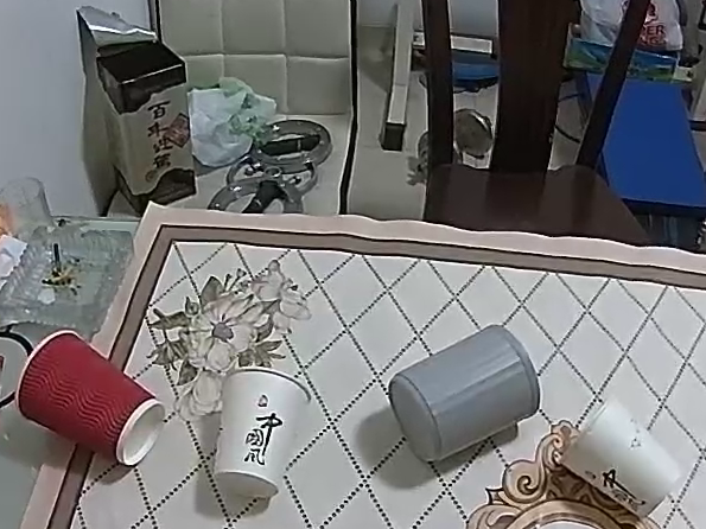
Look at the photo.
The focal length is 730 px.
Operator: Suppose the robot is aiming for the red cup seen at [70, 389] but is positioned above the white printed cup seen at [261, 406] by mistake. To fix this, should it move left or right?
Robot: left
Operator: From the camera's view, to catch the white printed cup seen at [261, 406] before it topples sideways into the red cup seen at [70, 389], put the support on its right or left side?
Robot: left
